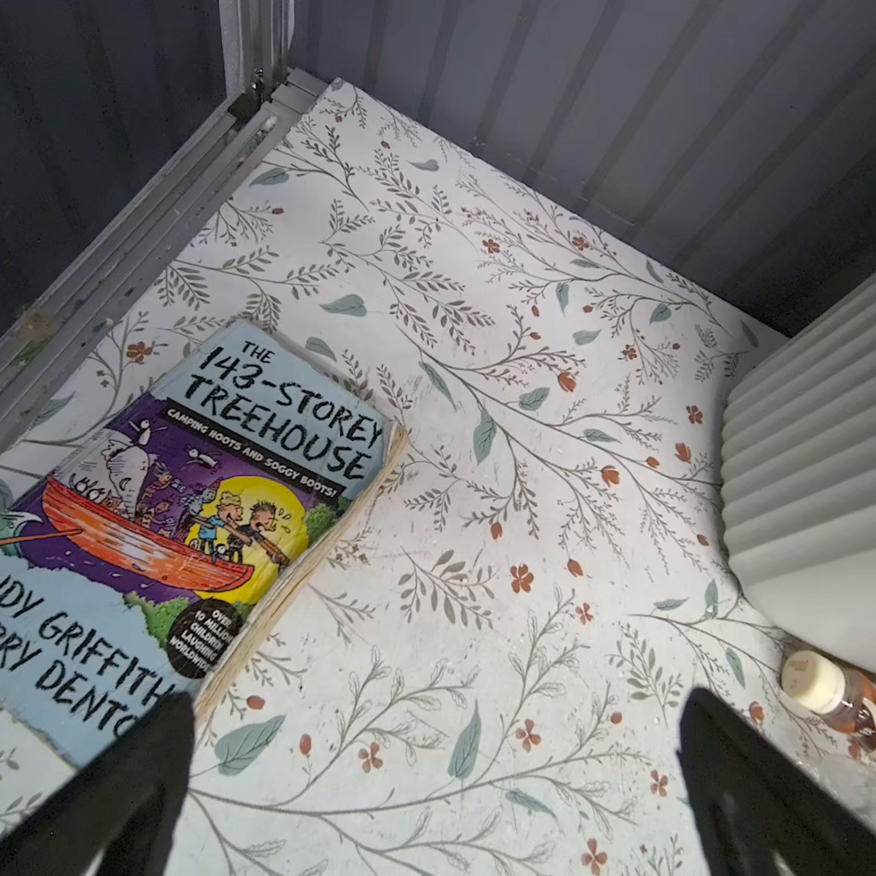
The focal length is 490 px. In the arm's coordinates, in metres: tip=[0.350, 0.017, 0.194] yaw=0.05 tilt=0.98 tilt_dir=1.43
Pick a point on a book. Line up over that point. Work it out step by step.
Book: at (115, 597)
Going straight down, the gripper lands at: (332, 720)
Gap right in the picture ≈ -0.103 m
Gap up in the picture ≈ 0.046 m
Picture right, in the arm's axes = (cos(yaw), sin(yaw)) = (cos(0.05), sin(0.05)) = (0.999, 0.050)
Picture up, in the arm's axes = (-sin(yaw), cos(yaw)) = (-0.050, 0.999)
Move = gap right · picture right + gap up · picture up = -0.103 · (0.999, 0.050) + 0.046 · (-0.050, 0.999) = (-0.105, 0.041) m
New position = tip + move = (0.350, 0.017) + (-0.105, 0.041) = (0.245, 0.058) m
Distance to move = √((-0.105)² + 0.041²) = 0.113 m
Lined up already (within 0.02 m)? 0.113 ≥ 0.02, so no
